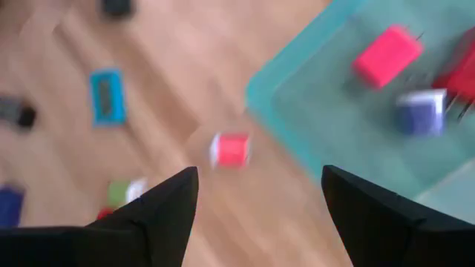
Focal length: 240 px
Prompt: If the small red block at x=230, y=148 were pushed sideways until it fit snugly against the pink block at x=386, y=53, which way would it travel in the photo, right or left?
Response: Right.

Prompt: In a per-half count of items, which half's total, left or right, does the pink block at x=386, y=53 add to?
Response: Right.

